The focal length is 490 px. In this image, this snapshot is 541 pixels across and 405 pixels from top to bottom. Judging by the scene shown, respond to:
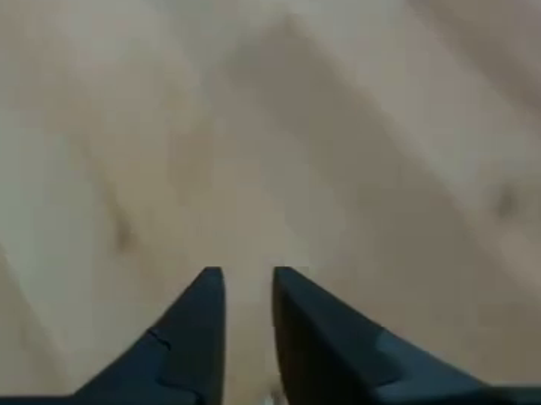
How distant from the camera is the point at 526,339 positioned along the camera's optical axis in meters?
0.142

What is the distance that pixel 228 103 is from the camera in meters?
0.166

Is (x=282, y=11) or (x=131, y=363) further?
(x=282, y=11)

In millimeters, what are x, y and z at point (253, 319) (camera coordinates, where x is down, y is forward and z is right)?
(37, 153, -6)

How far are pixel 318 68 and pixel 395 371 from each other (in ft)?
0.387

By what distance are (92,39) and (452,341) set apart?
0.158 metres

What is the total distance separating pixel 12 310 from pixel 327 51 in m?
0.141

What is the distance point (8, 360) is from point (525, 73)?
19.2 cm

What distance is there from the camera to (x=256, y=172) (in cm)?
16.1

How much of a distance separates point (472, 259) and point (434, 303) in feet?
0.054

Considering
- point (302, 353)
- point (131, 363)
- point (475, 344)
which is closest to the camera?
point (131, 363)

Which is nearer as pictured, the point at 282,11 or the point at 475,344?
the point at 475,344

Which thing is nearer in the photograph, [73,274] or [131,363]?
[131,363]

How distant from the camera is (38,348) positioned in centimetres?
16.2

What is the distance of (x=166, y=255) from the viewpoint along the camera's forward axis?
6.32 inches

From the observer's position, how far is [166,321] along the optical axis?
0.250 feet

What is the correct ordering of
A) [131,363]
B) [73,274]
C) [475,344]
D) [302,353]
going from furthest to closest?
1. [73,274]
2. [475,344]
3. [302,353]
4. [131,363]

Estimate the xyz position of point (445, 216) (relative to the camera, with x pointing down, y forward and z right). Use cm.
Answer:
(0.4, 15.0, 5.0)

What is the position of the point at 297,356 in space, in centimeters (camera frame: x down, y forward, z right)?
(2.7, 8.7, 0.4)

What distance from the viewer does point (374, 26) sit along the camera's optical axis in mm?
163

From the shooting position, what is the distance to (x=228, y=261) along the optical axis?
0.516 feet

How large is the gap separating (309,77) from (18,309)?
129 millimetres

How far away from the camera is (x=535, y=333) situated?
14.2 centimetres
